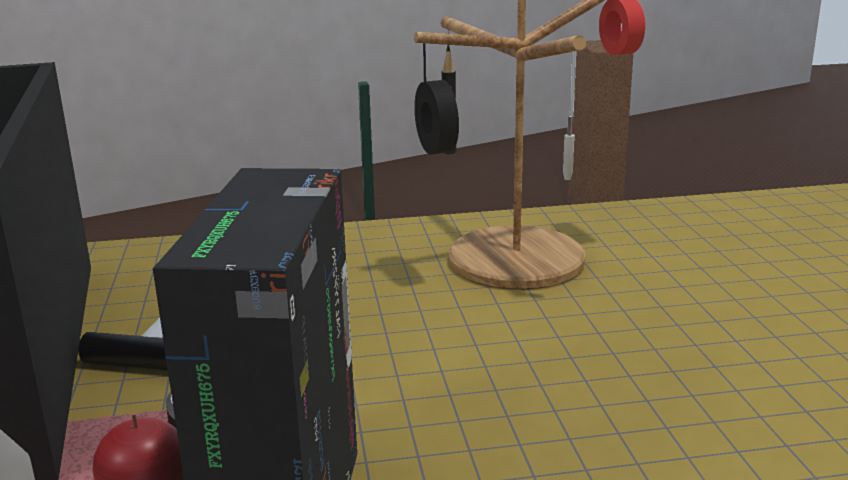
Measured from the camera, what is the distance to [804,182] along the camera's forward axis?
139.55 inches

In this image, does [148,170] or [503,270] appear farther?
[148,170]

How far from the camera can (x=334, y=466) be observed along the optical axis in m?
0.559

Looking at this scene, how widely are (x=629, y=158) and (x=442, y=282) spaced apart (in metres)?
3.111

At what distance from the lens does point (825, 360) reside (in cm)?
75.6

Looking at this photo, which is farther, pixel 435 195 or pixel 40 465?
pixel 435 195

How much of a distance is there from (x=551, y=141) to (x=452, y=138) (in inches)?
132.36

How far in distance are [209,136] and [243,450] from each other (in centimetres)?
314.0

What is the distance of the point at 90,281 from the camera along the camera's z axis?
0.932 meters

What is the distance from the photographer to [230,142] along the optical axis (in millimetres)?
3528

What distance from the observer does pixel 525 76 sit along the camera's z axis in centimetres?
412.7

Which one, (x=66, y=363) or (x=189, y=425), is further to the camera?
(x=66, y=363)

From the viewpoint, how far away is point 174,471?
581 millimetres

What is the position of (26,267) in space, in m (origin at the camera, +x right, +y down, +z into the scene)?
(-0.268, 0.019, 0.609)

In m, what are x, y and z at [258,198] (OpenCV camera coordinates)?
(-0.095, -0.024, 0.517)

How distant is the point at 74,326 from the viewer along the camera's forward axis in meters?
0.791

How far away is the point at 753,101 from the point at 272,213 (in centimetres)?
466.9
